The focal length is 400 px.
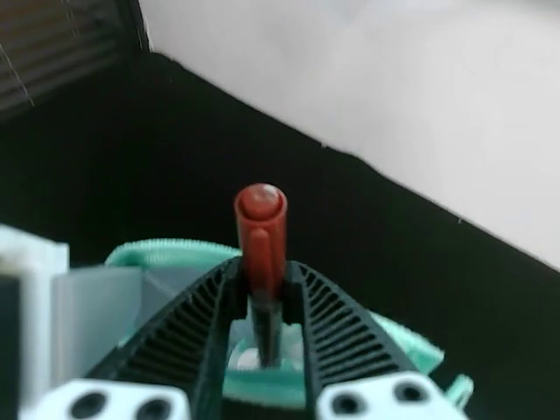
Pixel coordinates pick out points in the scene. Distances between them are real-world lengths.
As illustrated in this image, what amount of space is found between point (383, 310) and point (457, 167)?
187mm

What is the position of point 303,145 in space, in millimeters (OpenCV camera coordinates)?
(34, -76, 531)

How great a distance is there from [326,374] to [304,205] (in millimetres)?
376

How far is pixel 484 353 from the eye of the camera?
34.1cm

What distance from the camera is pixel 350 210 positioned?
44.9cm

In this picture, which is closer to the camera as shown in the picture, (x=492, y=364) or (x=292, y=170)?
(x=492, y=364)

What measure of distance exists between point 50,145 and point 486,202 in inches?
21.89

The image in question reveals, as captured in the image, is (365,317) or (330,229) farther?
(330,229)

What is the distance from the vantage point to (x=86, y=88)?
24.95 inches

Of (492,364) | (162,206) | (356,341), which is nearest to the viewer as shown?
(356,341)

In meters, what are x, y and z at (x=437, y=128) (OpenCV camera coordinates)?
(0.174, -0.081, 0.431)

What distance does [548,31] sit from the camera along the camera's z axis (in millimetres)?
306

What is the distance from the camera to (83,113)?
1.937ft

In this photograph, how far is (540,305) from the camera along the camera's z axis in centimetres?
36.8

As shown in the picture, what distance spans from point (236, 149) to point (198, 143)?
0.05 metres

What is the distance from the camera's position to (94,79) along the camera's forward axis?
65.3 centimetres

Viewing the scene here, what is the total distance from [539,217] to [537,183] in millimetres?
40

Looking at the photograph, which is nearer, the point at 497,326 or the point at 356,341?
the point at 356,341

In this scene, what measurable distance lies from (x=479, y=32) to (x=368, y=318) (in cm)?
33.5

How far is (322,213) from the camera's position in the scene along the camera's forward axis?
44.7 cm

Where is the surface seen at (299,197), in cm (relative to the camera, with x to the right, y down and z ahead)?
(2.6, -0.6, 46.7)

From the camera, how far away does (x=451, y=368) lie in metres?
0.33

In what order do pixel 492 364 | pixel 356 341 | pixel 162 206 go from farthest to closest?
pixel 162 206
pixel 492 364
pixel 356 341
